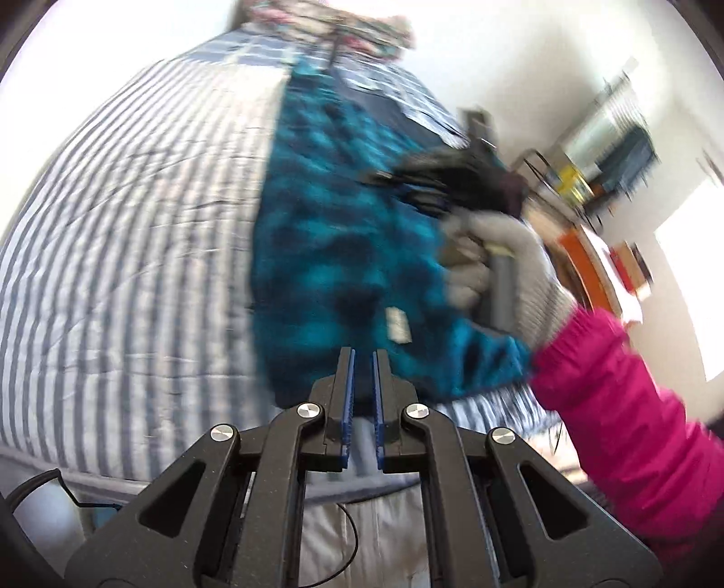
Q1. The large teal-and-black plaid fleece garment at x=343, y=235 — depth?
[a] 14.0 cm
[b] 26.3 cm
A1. [b] 26.3 cm

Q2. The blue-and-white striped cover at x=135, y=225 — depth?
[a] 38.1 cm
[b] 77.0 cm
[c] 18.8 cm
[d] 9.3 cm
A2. [c] 18.8 cm

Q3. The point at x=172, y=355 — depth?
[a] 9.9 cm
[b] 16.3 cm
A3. [b] 16.3 cm

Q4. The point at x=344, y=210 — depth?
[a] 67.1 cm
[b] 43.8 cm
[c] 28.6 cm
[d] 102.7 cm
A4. [c] 28.6 cm

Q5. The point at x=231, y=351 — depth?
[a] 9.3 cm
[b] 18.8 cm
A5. [b] 18.8 cm

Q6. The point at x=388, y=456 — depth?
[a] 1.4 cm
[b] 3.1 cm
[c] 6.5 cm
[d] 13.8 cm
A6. [c] 6.5 cm

